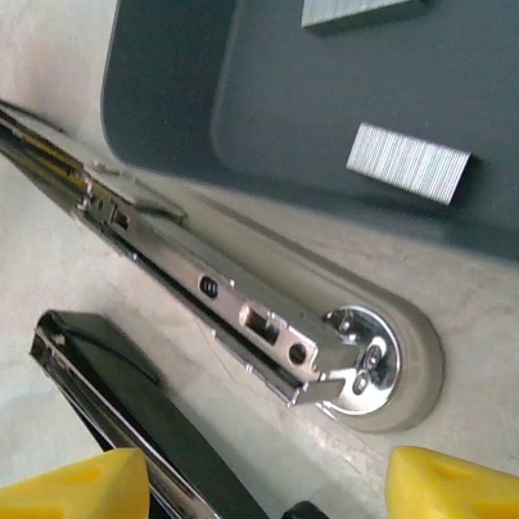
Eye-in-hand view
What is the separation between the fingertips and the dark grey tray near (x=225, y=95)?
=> 13.6 centimetres.
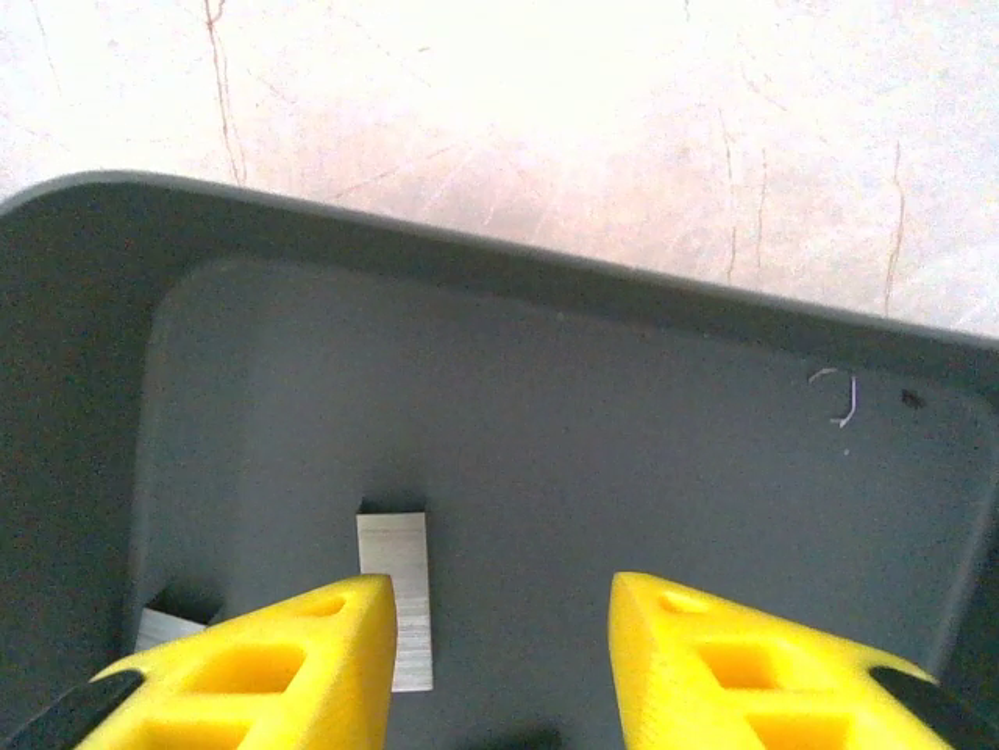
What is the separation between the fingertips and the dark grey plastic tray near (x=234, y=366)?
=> 6.4 centimetres.
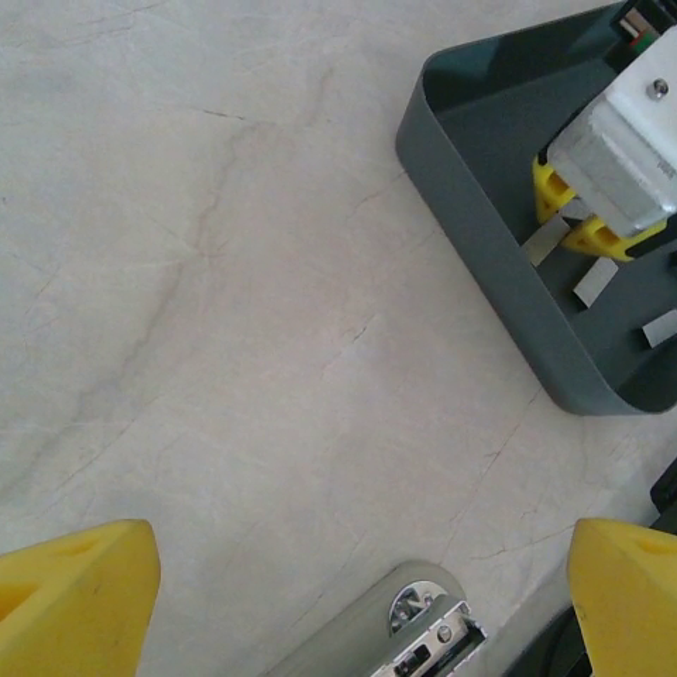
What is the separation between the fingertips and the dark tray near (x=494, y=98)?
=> 28.2 centimetres.
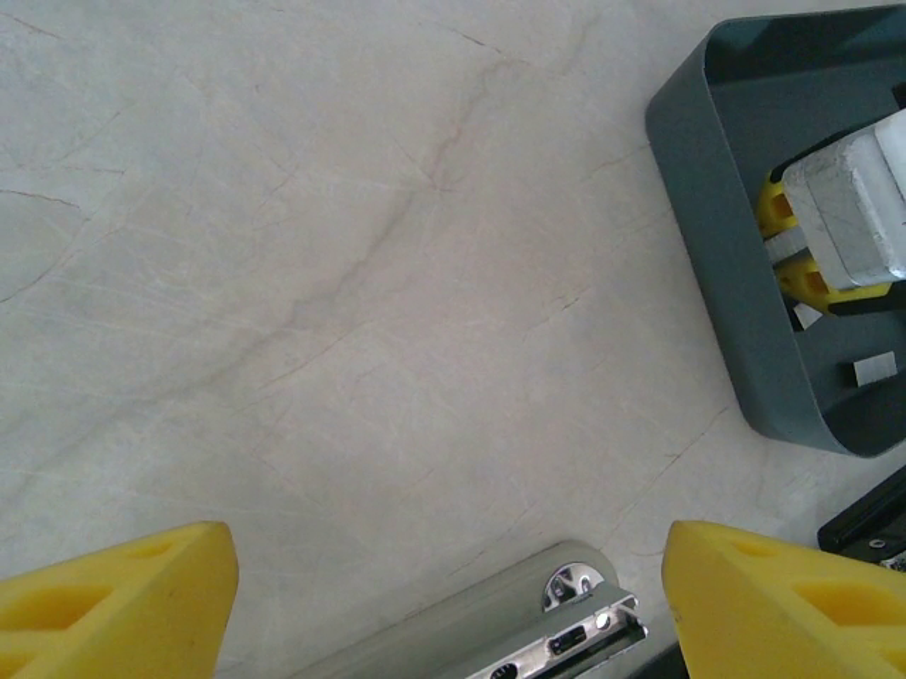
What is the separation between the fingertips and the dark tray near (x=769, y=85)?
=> 30.3 centimetres.
